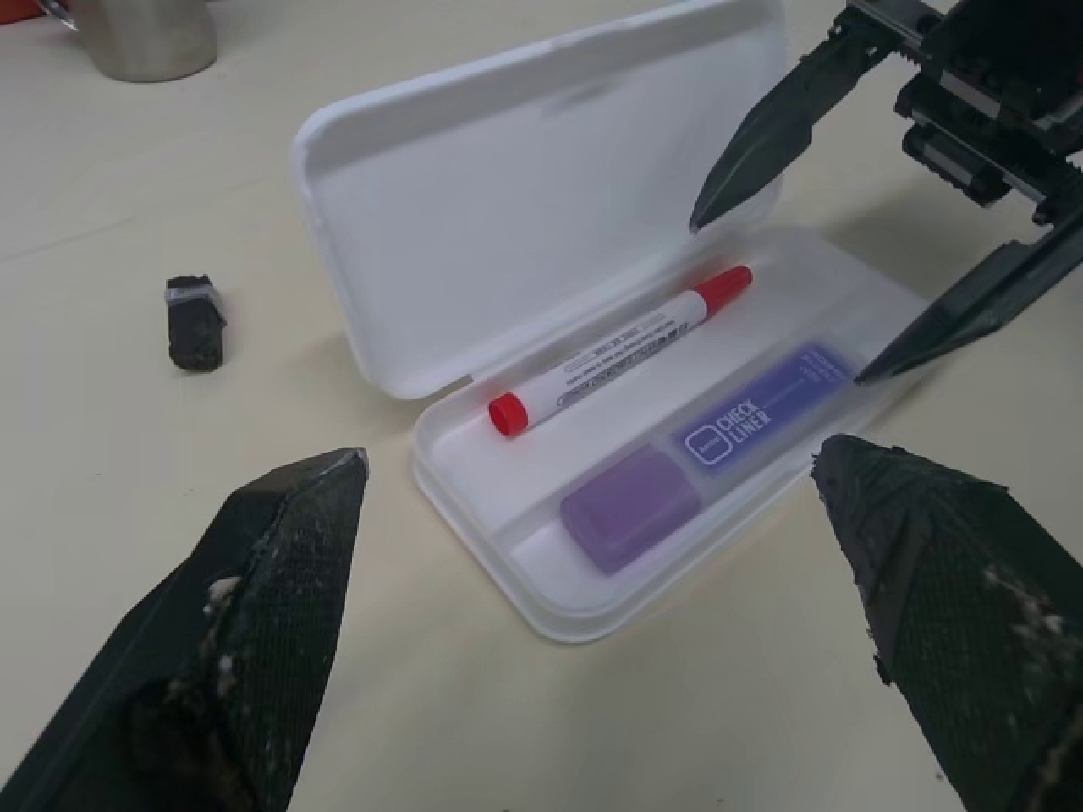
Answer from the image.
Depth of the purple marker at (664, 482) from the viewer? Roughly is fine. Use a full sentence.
The distance between the lens and the purple marker at (664, 482) is 20 cm.
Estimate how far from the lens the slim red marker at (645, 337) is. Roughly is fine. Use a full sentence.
In this image, the depth of the slim red marker at (645, 337) is roughly 24 cm.
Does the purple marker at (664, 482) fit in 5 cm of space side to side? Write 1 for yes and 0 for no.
1
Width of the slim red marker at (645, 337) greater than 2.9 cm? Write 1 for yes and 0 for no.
0
